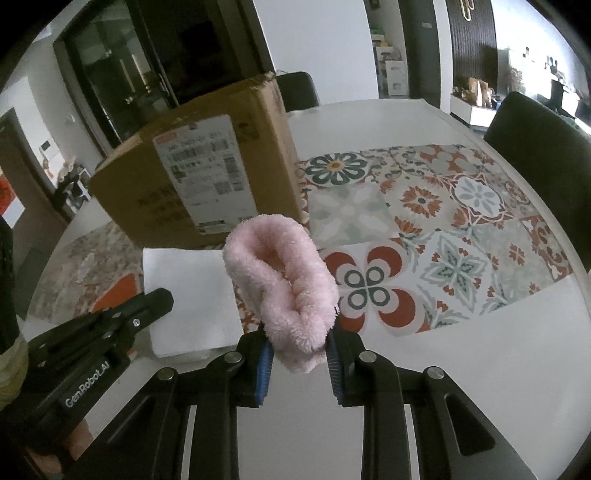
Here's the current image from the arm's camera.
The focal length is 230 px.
[request] Does the camera see the spot at pixel <403, 161> from a shorter distance than the spot at pixel <288, 417>? (yes/no)
[reply] no
[request] What's the camera depth reading for the spot at pixel <217, 387>?
[reply] 6 cm
[request] Estimate depth: the spot at pixel <222, 230>.
[reply] 24 cm
[request] What's the camera's distance to the spot at pixel <147, 347>?
[reply] 20 cm
[request] Is the spot at pixel <355, 417> less than 19 cm from the camera? (yes/no)
[reply] yes
[request] Checking: how far is the spot at pixel <187, 93> from my camera right now?
[reply] 117 cm
